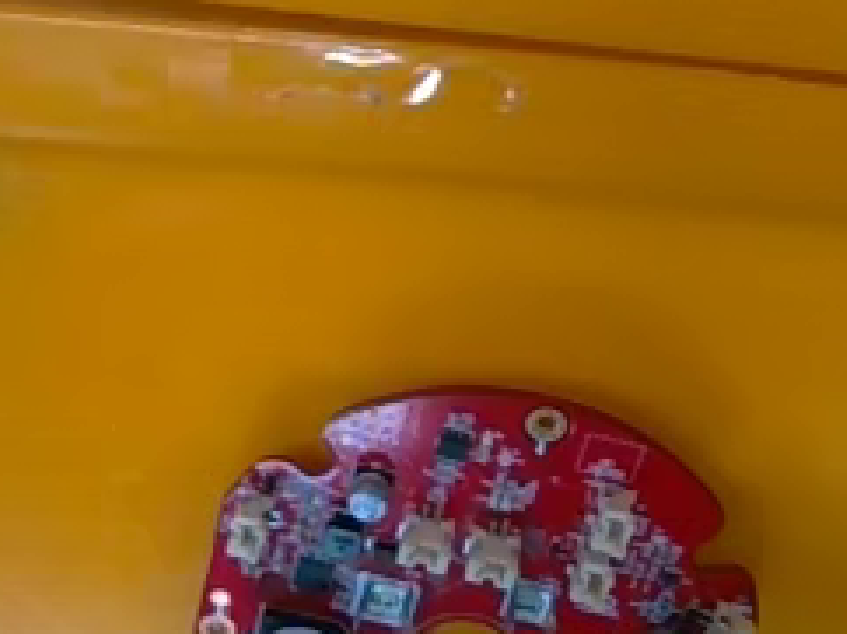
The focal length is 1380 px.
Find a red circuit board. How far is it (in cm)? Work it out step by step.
Pixel: (519, 516)
Edges: (204, 602), (754, 602)
Size in the image = 754 - 204 = 550 px
Actual size ~ 9.2 cm
Depth = focal length * actual size / size in the image = 1380 * 9.2 / 550 = 23.1 cm
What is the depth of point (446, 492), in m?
0.221
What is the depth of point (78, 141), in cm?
15.2
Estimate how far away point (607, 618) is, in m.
0.232
